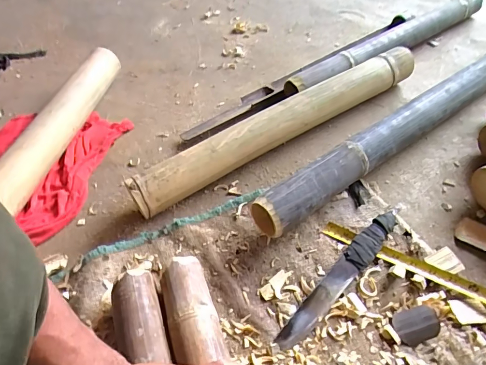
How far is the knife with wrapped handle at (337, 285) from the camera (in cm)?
51.2
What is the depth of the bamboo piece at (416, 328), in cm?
46.9
